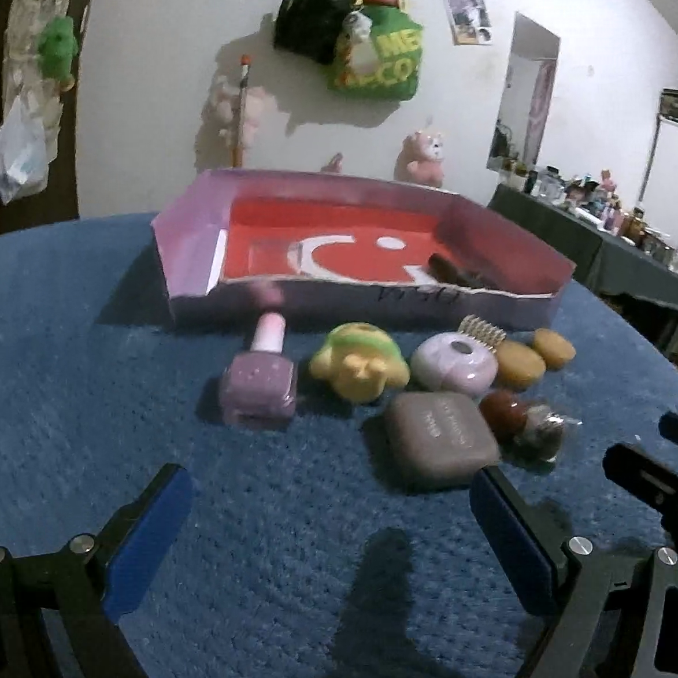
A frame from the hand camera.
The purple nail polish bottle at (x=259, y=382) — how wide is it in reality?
0.03 metres
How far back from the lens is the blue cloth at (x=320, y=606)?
0.10 metres
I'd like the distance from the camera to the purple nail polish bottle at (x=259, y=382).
0.16 metres
